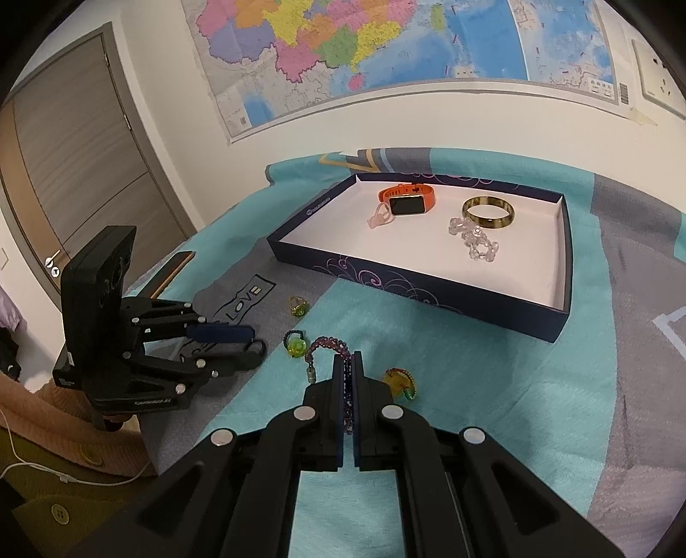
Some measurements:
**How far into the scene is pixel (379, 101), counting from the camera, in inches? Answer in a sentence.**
Along the camera's viewing axis, pixel (379, 101) is 13.6 inches out.

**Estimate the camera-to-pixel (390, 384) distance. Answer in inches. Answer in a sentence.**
The distance from the camera to pixel (390, 384) is 5.9 inches.

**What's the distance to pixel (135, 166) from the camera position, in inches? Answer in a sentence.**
Measured from the camera, pixel (135, 166) is 35.8 inches away.

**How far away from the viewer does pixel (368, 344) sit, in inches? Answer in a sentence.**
Along the camera's viewing axis, pixel (368, 344) is 7.4 inches out.

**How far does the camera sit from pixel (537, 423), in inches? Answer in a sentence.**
From the viewpoint of this photo, pixel (537, 423) is 4.2 inches away.

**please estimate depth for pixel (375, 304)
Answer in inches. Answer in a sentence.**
Pixel (375, 304) sits 8.4 inches from the camera.

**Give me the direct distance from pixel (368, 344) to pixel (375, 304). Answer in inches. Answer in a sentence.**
The distance separating pixel (368, 344) and pixel (375, 304) is roughly 1.6 inches.

